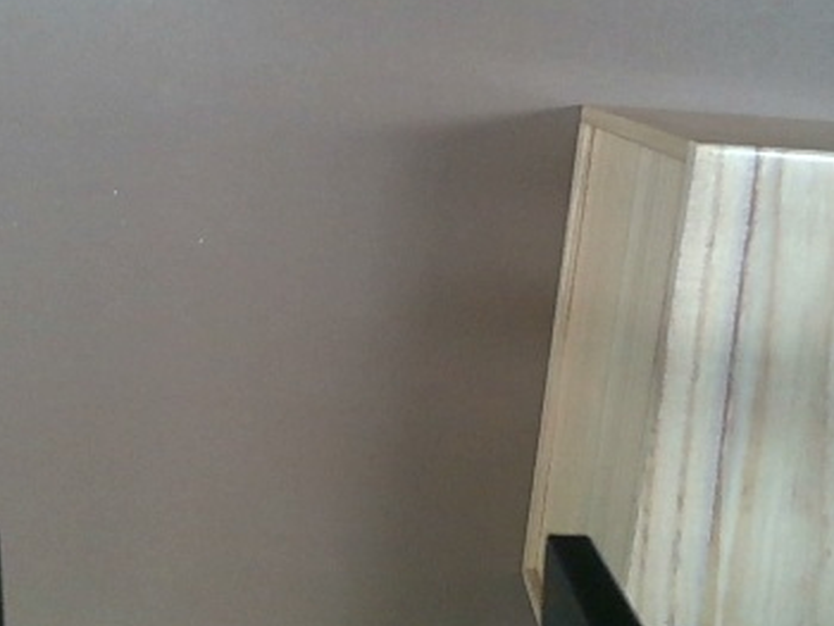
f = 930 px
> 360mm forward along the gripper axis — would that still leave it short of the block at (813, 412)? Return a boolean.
false
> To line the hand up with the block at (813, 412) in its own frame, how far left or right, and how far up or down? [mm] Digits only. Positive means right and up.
236, -43
